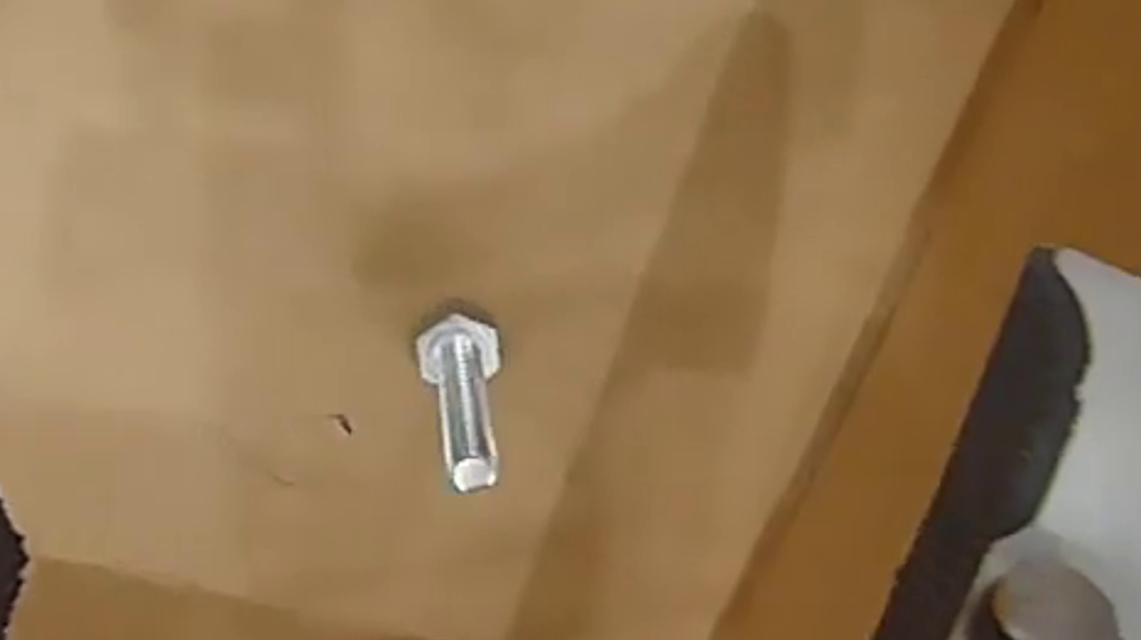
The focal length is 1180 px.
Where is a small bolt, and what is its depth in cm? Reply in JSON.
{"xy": [457, 396], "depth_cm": 19.5}
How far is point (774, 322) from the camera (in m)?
0.202
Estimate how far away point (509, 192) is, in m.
0.190
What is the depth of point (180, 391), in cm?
20.3
